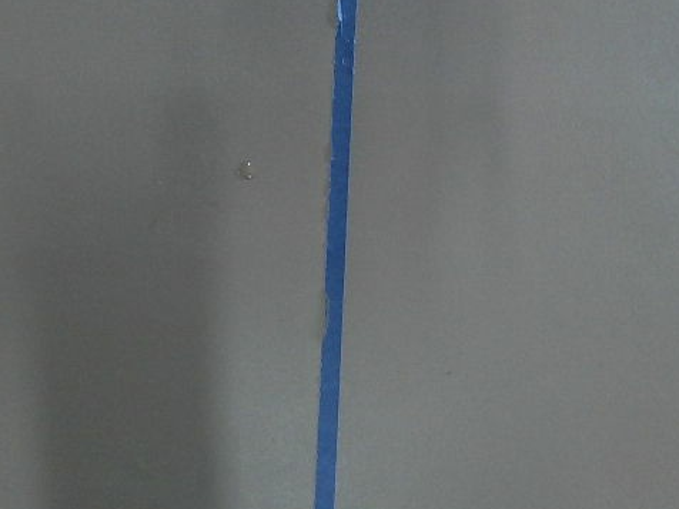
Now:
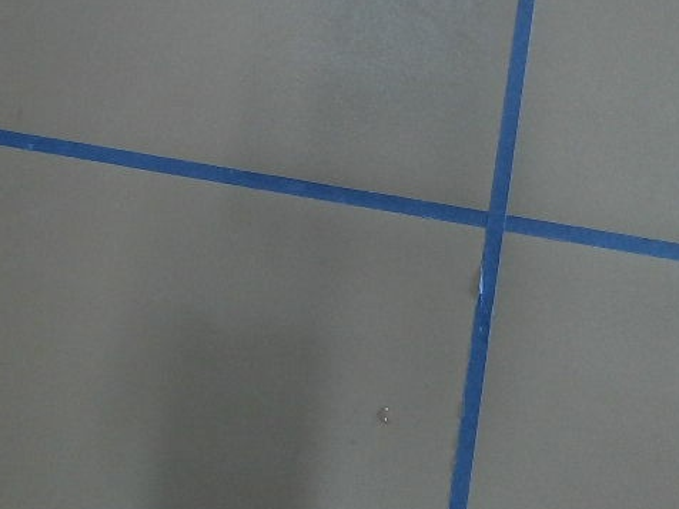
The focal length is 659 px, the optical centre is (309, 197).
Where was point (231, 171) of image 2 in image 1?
out of view
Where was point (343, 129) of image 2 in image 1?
out of view
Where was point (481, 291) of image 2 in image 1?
[340, 18]
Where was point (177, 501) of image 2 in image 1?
[28, 294]
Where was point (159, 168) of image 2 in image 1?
out of view
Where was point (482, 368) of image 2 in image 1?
[349, 104]
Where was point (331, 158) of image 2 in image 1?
out of view
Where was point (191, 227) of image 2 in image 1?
out of view
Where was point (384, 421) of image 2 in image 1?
[246, 177]
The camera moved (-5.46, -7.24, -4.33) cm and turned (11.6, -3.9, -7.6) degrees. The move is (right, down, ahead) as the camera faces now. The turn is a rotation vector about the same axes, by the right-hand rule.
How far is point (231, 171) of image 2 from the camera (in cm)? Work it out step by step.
In image 1: out of view, so can't triangulate
Depth ~ 40.2 cm
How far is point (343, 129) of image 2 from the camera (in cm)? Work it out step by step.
In image 1: out of view, so can't triangulate
Depth ~ 40.5 cm
